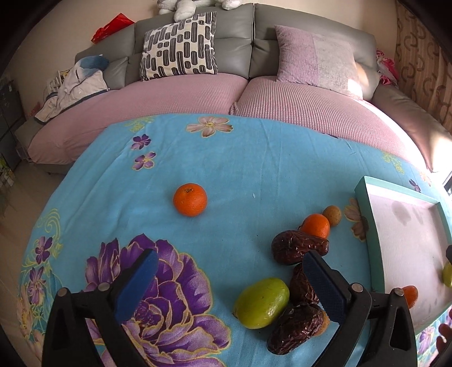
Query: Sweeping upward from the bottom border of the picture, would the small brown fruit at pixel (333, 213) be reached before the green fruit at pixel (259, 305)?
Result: No
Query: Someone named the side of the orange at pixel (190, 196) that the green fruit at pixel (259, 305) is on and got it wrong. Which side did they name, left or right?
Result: Left
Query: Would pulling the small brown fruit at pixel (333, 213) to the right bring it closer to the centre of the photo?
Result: No
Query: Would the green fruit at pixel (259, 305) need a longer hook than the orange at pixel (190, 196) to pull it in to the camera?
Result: No
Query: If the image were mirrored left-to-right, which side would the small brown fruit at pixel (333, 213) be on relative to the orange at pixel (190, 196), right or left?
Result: Left
